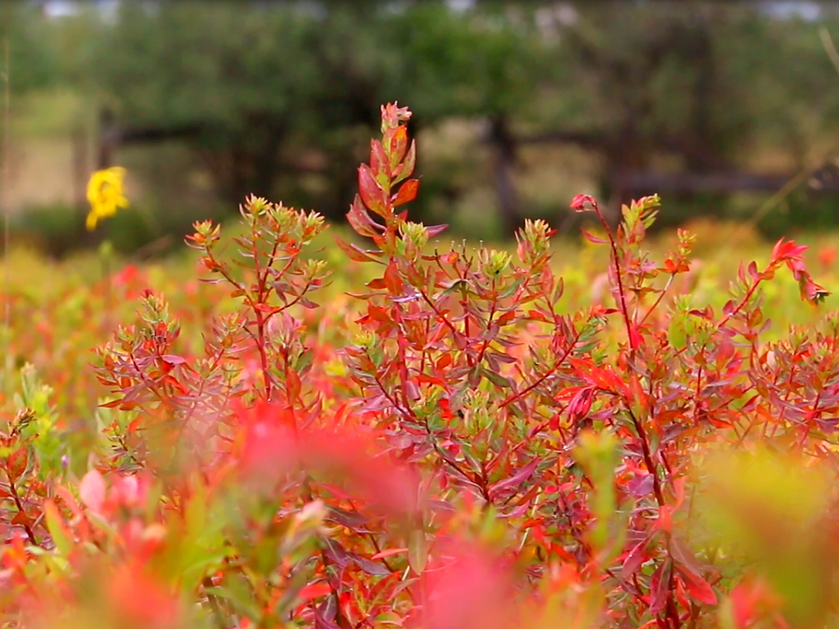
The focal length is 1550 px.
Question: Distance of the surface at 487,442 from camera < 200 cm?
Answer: yes

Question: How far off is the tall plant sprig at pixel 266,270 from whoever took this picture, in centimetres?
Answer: It's about 115.0 cm away.

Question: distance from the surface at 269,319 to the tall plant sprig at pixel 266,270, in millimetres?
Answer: It's about 43 mm.

